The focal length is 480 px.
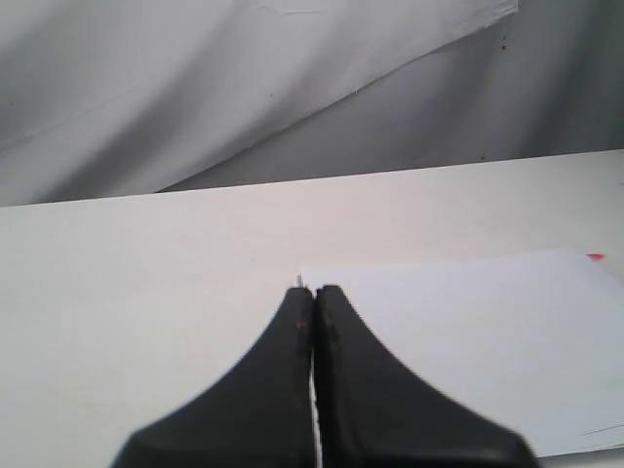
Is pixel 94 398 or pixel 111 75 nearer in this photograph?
pixel 94 398

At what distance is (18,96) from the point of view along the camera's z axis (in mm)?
802

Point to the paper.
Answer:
(478, 342)

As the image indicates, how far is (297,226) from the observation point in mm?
607

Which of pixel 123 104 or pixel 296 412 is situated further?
pixel 123 104

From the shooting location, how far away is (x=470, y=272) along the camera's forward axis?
50.7cm

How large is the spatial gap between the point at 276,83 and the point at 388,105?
26.2cm

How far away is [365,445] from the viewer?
2.11 inches

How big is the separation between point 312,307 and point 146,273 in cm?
44.8

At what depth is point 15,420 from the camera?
1.135 feet

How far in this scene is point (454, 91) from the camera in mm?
1083

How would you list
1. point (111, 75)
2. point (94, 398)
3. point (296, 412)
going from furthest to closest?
1. point (111, 75)
2. point (94, 398)
3. point (296, 412)

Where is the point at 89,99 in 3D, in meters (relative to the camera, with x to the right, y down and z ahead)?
(-0.384, -0.196, 0.842)

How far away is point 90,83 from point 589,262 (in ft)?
2.61

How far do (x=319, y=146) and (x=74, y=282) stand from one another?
64.3 cm

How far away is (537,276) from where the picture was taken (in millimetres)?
497

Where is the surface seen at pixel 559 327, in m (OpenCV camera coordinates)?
(0.219, 0.101, 0.427)

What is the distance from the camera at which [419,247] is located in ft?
1.83
